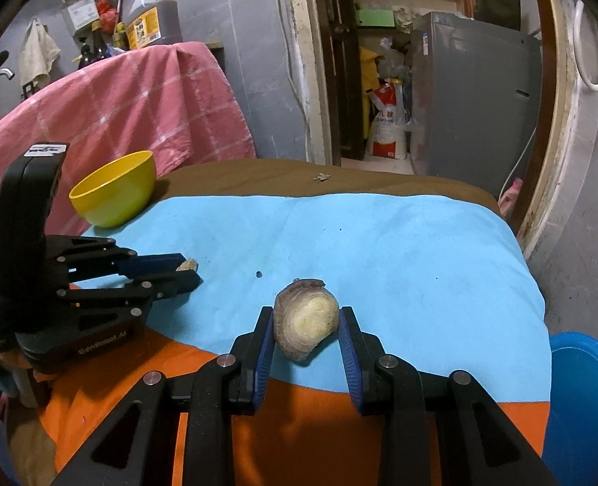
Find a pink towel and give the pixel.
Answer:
(116, 106)

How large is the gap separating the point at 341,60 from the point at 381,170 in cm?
66.5

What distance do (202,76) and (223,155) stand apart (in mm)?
209

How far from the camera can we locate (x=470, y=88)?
1.999 ft

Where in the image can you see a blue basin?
(588, 401)

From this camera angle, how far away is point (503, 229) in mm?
134

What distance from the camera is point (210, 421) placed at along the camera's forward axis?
0.048 m

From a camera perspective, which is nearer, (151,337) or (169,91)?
(151,337)

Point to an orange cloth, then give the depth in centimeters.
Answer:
[306,433], 8.2 centimeters

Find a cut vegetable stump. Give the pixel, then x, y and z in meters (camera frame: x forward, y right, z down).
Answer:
[306, 319], at (0.108, 0.003, 0.034)

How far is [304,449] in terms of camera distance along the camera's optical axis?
0.076 metres

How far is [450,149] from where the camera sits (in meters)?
0.815

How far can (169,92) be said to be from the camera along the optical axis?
0.376m

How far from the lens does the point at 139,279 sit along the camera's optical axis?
0.142 meters

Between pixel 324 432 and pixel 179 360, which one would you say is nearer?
pixel 324 432

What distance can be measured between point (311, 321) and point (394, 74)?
1.587m

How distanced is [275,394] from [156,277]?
112mm

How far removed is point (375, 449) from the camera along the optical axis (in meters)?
0.068

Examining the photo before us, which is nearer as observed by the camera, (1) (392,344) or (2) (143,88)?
(1) (392,344)

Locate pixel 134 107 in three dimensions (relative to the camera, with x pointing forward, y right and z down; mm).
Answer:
(325, -296, -246)

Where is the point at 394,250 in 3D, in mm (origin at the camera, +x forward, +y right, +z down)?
(147, 59, 4)

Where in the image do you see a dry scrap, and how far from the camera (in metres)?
[321, 177], 0.228 metres
